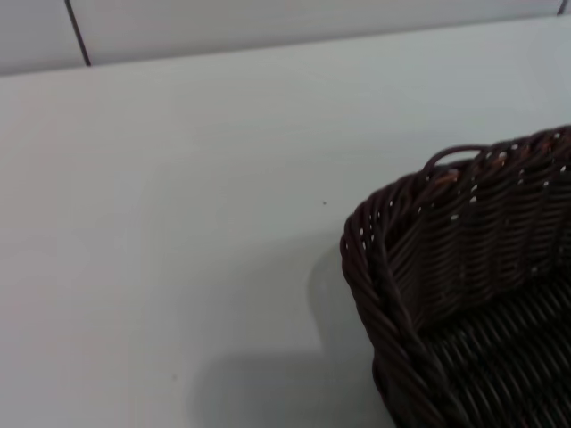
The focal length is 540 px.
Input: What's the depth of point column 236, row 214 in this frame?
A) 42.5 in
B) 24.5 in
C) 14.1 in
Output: C
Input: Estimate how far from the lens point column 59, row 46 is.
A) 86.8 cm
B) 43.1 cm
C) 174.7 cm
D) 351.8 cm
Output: B
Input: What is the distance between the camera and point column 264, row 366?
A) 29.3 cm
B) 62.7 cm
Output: A
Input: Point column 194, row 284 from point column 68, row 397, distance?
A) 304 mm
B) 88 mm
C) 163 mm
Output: B
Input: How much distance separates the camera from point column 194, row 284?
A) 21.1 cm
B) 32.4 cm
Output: B
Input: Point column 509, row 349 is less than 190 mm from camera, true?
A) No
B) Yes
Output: A
